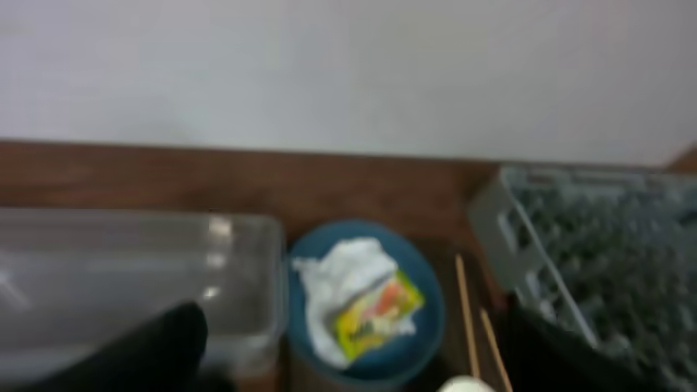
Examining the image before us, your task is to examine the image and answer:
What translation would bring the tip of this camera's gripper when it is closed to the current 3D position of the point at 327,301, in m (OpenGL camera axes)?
(-0.028, -0.092, -0.333)

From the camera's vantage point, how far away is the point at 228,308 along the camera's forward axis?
1.360 feet

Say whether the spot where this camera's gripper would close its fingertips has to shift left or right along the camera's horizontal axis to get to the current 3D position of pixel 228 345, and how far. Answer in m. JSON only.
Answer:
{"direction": "left", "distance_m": 0.106}

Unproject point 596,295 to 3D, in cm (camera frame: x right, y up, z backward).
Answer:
(38.8, -15.6, -55.4)

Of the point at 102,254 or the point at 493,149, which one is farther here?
the point at 493,149

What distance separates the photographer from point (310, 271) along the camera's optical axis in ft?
1.46

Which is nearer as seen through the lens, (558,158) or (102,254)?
(102,254)

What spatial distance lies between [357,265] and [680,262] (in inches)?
24.45

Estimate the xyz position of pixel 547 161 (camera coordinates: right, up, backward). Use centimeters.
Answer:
(43.2, 7.8, -77.5)

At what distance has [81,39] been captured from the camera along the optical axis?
15.74 inches

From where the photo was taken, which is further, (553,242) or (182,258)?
(553,242)

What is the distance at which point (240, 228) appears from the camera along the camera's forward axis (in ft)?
1.30

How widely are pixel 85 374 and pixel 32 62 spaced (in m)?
0.51

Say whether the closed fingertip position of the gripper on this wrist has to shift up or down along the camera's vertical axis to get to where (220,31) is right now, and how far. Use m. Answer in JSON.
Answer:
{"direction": "up", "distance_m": 0.234}

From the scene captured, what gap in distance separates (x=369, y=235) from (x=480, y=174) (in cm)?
33.1

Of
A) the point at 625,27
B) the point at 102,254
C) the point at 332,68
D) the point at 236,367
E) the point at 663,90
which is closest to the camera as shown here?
the point at 236,367

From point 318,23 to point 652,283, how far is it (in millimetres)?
681

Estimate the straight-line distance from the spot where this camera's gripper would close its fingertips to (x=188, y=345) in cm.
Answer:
4.2

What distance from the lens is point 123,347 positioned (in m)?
0.07

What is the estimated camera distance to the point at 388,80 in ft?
1.73

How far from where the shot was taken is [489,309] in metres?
0.50

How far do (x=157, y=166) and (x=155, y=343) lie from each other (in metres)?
0.52

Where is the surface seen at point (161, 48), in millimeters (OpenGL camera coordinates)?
(-230, 181, -426)

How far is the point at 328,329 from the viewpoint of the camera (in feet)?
1.34

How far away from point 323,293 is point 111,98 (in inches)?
14.94

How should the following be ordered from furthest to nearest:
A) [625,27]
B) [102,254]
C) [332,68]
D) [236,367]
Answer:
[625,27], [332,68], [102,254], [236,367]

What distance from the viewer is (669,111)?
0.72 meters
